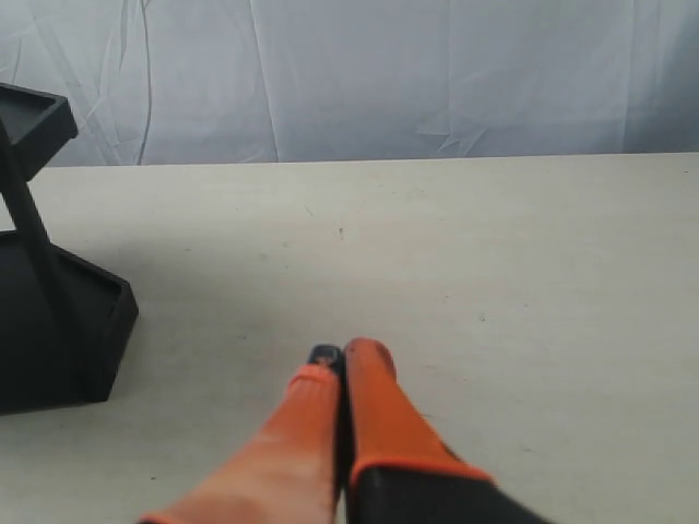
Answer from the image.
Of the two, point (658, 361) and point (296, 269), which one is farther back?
point (296, 269)

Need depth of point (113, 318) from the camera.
~16 inches

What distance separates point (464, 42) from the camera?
~27 inches

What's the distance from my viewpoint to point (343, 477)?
~4 inches

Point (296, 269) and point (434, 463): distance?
~17 inches

